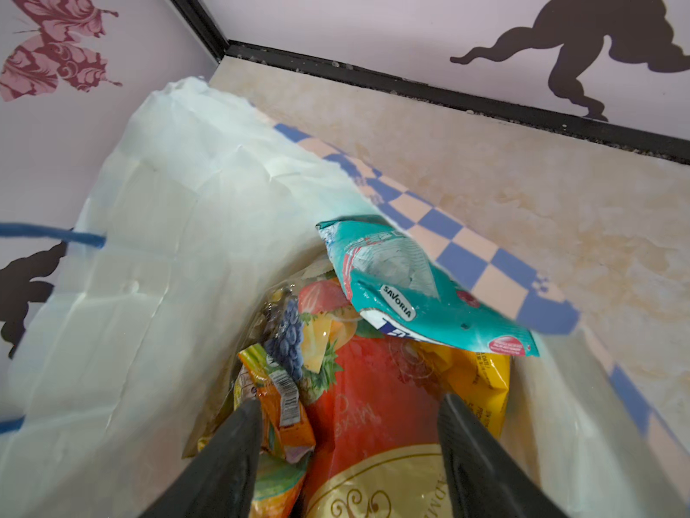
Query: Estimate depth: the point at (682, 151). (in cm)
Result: 30.7 centimeters
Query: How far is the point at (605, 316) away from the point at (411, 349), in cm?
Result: 22.6 centimeters
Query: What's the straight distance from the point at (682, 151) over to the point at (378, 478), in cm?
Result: 44.1 centimeters
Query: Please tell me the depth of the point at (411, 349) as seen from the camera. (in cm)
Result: 19.9 centimeters
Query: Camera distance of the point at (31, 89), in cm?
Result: 38.5 centimeters
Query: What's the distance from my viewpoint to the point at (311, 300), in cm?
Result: 21.8 centimeters
